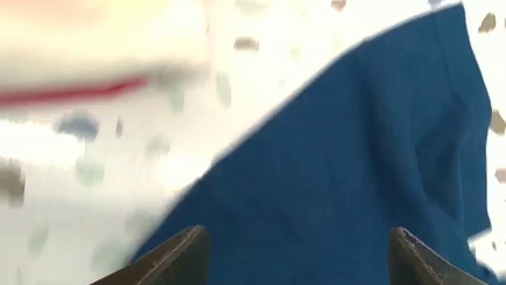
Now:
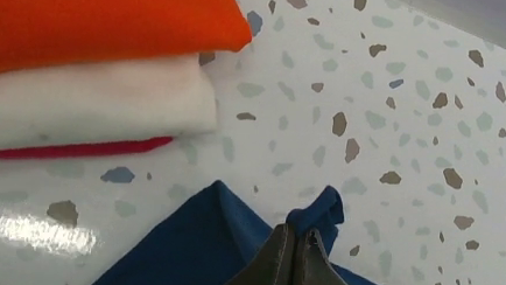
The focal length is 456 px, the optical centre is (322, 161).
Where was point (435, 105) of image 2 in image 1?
[481, 29]
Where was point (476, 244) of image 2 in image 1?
out of view
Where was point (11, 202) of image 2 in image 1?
out of view
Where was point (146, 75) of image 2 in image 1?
out of view
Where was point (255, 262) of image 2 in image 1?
on the gripper
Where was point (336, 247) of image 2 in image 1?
hidden
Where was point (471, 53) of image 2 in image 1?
out of view
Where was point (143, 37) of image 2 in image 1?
out of view
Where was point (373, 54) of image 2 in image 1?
out of view
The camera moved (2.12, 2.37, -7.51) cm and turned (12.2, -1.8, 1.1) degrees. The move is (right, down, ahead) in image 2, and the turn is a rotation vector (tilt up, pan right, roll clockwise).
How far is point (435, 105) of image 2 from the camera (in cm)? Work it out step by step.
Same point in image 1: (481, 29)
Lens distortion: small
With the camera's turn undone = (481, 29) rotated by (-12.2, 1.8, -1.1) degrees = (489, 126)
Parallax in x = 489 − 435 = 54 px
Pixels from centre = 489 − 322 = 167 px
Depth = (focal length × move right − pixels from centre × move ahead) ÷ parallax = (456 × 2.12 − 167 × (-7.51)) ÷ 54 = (966.72 − (-1254.17)) ÷ 54 = 2220.89 ÷ 54 = 41.1 cm
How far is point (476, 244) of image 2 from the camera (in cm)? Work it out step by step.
Same point in image 1: out of view, so can't triangulate
Depth ≈ 38.7 cm
